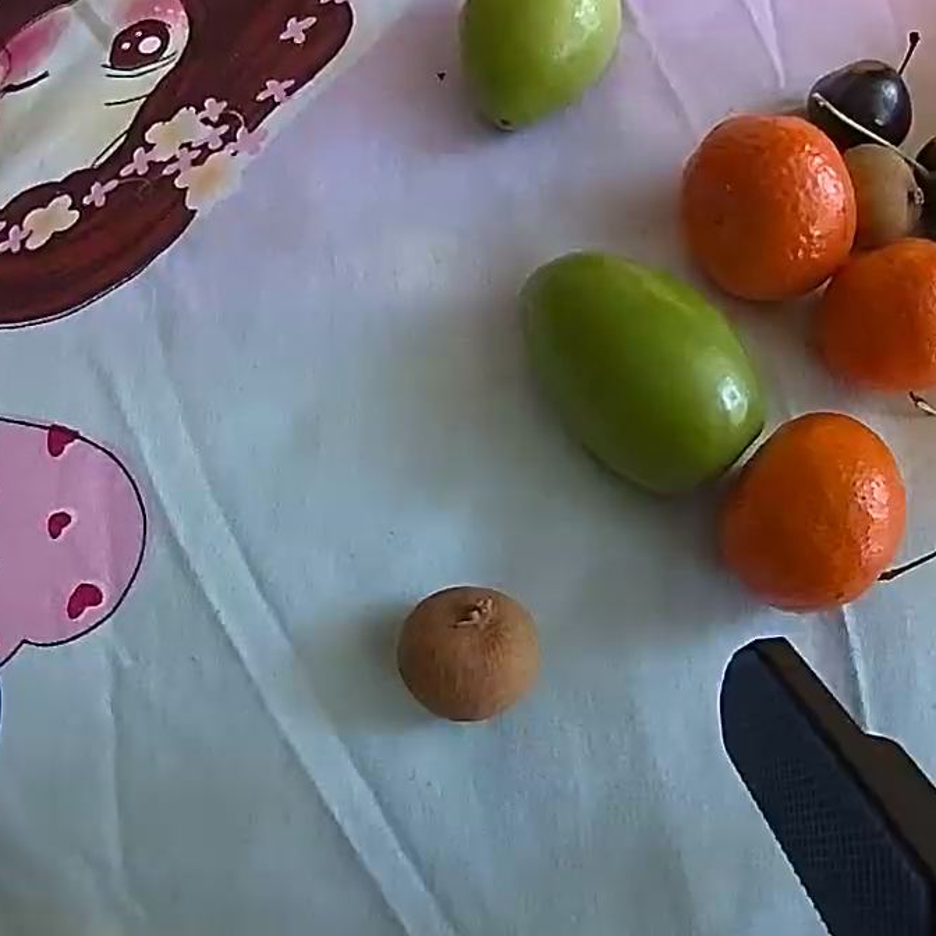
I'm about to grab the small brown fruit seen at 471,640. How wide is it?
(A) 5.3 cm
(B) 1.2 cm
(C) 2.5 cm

C

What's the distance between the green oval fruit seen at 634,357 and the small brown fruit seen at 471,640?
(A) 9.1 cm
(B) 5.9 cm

B

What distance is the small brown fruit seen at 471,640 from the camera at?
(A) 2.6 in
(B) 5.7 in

B

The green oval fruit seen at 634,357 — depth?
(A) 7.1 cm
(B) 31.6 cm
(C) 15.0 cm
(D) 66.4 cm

C

